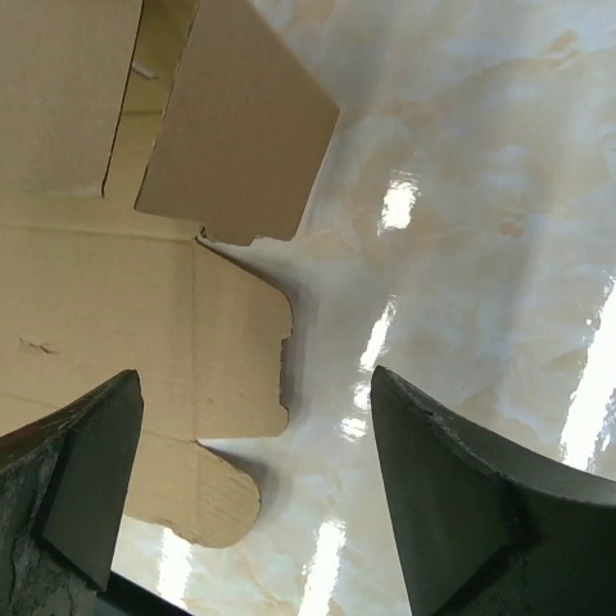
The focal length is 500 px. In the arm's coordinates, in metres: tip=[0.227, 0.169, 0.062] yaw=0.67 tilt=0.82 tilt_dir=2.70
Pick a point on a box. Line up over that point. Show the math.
Box: pixel (22, 294)
Going straight down, the gripper lands at: (313, 346)
Error right in the picture ≈ -0.155 m
Error up in the picture ≈ 0.011 m
Picture right, in the arm's axes = (cos(yaw), sin(yaw)) = (cos(0.67), sin(0.67)) = (0.784, 0.621)
Picture up, in the arm's axes = (-sin(yaw), cos(yaw)) = (-0.621, 0.784)
Move = error right · picture right + error up · picture up = -0.155 · (0.784, 0.621) + 0.011 · (-0.621, 0.784) = (-0.128, -0.088) m
New position = tip + move = (0.227, 0.169) + (-0.128, -0.088) = (0.099, 0.081) m
Length of the move = √((-0.128)² + (-0.088)²) = 0.155 m
Lined up before the move (within 0.02 m)? 0.155 ≥ 0.02, so no
